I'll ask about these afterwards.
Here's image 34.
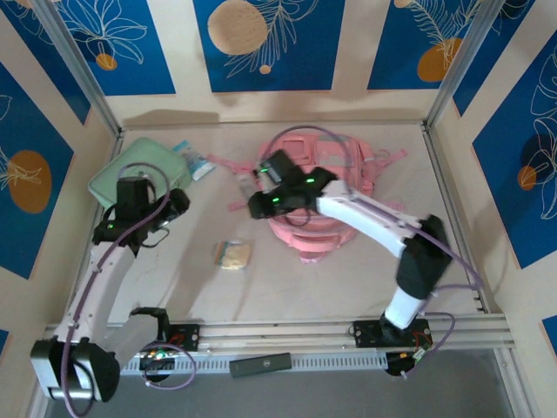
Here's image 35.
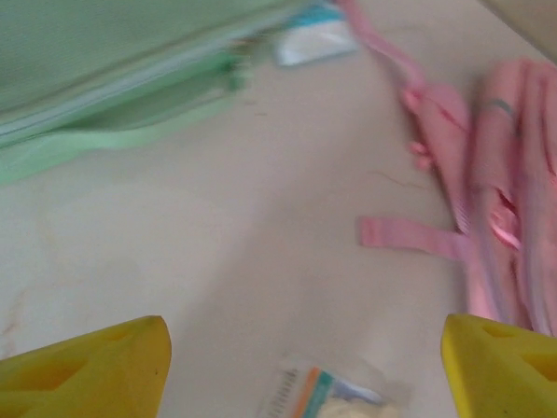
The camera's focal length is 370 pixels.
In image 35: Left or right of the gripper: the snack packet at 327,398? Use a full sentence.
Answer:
Compared with the jaws, the snack packet at 327,398 is off to the right.
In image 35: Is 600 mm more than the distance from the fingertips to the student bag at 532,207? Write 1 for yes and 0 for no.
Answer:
1
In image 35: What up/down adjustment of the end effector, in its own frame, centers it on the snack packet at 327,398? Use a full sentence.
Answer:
In the gripper frame, the vertical correction needed to align with the snack packet at 327,398 is 183 mm down.
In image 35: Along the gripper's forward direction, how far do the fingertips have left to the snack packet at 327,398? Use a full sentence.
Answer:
The forward distance from the fingertips along the gripper's pointing direction to the snack packet at 327,398 is 113 mm.
